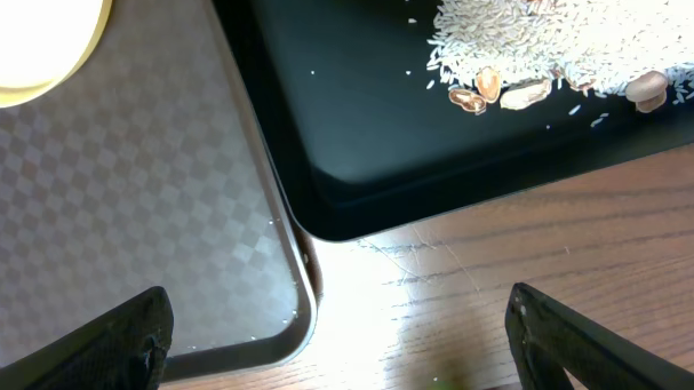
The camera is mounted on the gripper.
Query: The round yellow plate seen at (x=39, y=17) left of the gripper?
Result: yes
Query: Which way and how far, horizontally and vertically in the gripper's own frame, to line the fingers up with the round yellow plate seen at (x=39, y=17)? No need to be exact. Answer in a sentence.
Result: In gripper coordinates, pointing the fingers straight at the round yellow plate seen at (x=39, y=17) calls for a shift of 19 cm left and 7 cm up.
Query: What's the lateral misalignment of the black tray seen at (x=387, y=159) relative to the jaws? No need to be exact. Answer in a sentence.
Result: The lateral shift required before the jaws line up with the black tray seen at (x=387, y=159) is 3 cm right.
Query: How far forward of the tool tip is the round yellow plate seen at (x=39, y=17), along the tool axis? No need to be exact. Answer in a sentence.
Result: The forward distance from the fingertips along the gripper's axis to the round yellow plate seen at (x=39, y=17) is 18 cm.
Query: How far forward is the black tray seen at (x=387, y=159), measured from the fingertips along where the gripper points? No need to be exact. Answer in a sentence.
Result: In the pointing direction, the distance still to close between the jaws and the black tray seen at (x=387, y=159) is 14 cm.
